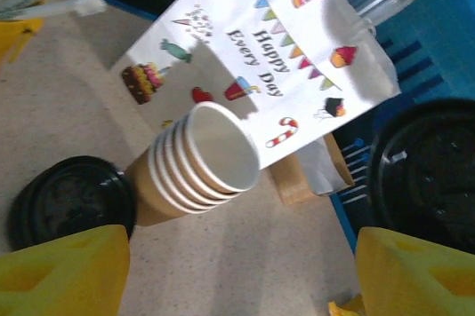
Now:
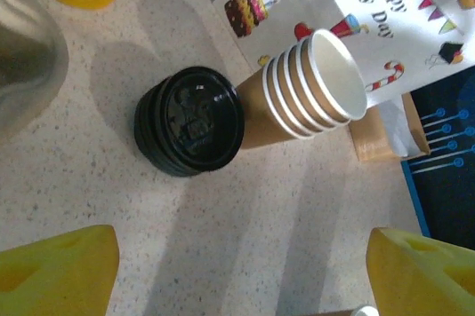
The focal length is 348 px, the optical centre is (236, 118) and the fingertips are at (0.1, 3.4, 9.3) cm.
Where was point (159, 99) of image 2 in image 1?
[28, 199]
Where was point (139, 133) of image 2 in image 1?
[12, 239]
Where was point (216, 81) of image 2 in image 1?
[100, 167]
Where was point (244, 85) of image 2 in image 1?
[135, 163]
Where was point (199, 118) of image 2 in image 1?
[83, 210]
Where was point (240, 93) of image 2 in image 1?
[130, 175]
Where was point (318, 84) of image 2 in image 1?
[199, 163]
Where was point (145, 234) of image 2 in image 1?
out of view
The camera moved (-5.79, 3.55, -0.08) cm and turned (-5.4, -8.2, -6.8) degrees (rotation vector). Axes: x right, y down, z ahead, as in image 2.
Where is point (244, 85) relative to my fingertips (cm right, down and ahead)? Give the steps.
Match in image 1: (135, 163)
Lens distortion: small
With the camera's turn undone = (135, 163) rotated by (5.4, 8.2, 6.8) degrees = (185, 120)
Shift in x = 185 - 244 = -59 px
Pixels from centre = 185 - 236 = -51 px
Depth = (focal length × move right - pixels from centre × move ahead) / shift = (348 × (-5.79) - (-51) × (-0.08)) / (-59) = (-2014.92 - 4.08) / (-59) = -2019 / (-59) = 34.2 cm
Right of the camera = (x - centre x) × depth / focal length = (244 - 236) × 34.2 / 348 = 0.8 cm
Down from the camera = (y - centre y) × depth / focal length = (85 - 118) × 34.2 / 348 = -3.2 cm
From the fingertips = (right, down, depth) - fingertips = (0.8, -3.2, 34.2) - (0.1, 3.4, 9.3) = (0.7, -6.6, 24.9) cm
Between the fingers? no
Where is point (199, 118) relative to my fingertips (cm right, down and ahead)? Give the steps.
Match in image 1: (83, 210)
Lens distortion: small
With the camera's turn undone = (83, 210) rotated by (5.4, 8.2, 6.8) degrees = (134, 157)
Shift in x = 134 - 199 = -65 px
Pixels from centre = 134 - 236 = -102 px
Depth = (focal length × move right - pixels from centre × move ahead) / shift = (348 × (-5.79) - (-102) × (-0.08)) / (-65) = (-2014.92 - 8.16) / (-65) = -2023.08 / (-65) = 31.1 cm
Right of the camera = (x - centre x) × depth / focal length = (199 - 236) × 31.1 / 348 = -3.3 cm
Down from the camera = (y - centre y) × depth / focal length = (118 - 118) × 31.1 / 348 = 0.0 cm
From the fingertips = (right, down, depth) - fingertips = (-3.3, 0.0, 31.1) - (0.1, 3.4, 9.3) = (-3.4, -3.4, 21.8) cm
Between the fingers? no
